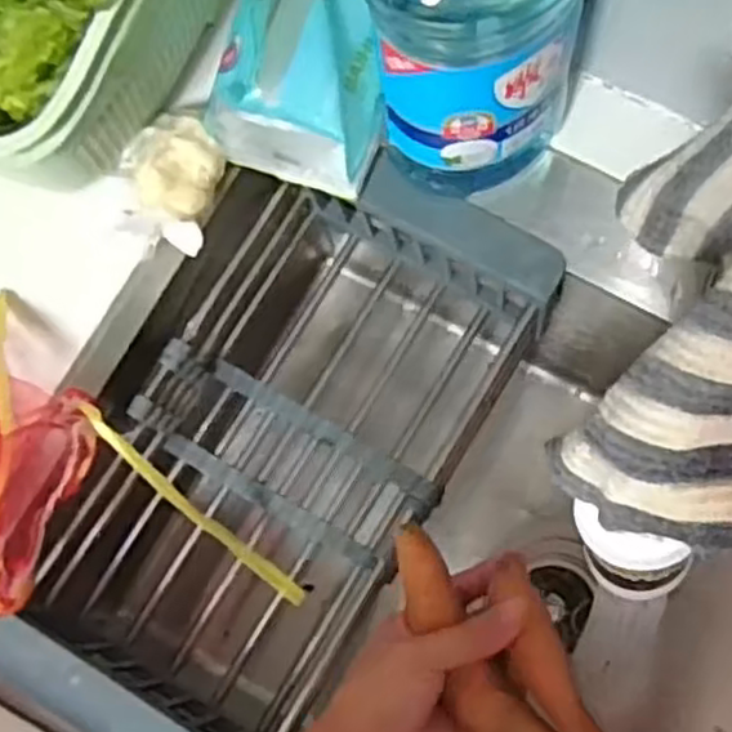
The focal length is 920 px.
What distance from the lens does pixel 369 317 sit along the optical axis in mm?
642

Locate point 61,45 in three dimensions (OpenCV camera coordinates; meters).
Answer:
(-0.157, -0.166, 0.511)

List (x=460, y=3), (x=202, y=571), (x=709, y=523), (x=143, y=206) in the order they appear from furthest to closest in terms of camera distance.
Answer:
(x=202, y=571) → (x=143, y=206) → (x=460, y=3) → (x=709, y=523)

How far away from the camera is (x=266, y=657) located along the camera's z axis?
0.599 metres

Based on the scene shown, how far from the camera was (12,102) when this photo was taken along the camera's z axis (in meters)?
0.516

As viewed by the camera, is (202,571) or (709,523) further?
(202,571)

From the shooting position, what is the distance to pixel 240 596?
1.990ft

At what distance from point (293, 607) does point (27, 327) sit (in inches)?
9.43

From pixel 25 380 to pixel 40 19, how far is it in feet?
0.675

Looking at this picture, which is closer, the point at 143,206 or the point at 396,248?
the point at 143,206

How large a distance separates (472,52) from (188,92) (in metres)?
0.223

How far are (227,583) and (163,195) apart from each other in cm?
25.0

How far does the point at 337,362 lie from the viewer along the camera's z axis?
25.11 inches

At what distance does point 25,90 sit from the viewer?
1.695 ft

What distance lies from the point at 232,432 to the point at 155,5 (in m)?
0.265

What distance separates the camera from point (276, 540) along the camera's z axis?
604mm

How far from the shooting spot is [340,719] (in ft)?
1.325

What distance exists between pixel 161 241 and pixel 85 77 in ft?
0.380

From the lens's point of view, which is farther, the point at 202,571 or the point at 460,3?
the point at 202,571

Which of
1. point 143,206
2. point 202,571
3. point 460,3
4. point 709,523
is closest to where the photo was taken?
point 709,523

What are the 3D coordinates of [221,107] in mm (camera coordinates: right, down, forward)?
(-81, -146, 547)

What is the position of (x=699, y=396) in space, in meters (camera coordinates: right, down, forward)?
(0.081, 0.007, 0.216)

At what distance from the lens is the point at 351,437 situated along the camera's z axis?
0.623 metres
